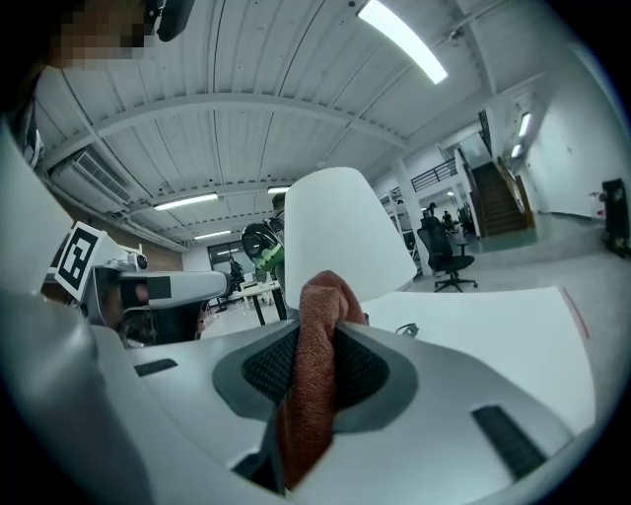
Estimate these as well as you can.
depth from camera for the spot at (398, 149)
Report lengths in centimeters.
257.6 centimeters

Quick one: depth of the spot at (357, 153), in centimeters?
278.5 centimeters

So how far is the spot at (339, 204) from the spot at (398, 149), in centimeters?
358.7 centimeters

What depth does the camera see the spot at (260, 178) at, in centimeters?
290.2 centimeters

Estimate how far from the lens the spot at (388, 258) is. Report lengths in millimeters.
160 millimeters

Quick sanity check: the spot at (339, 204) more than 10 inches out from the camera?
no

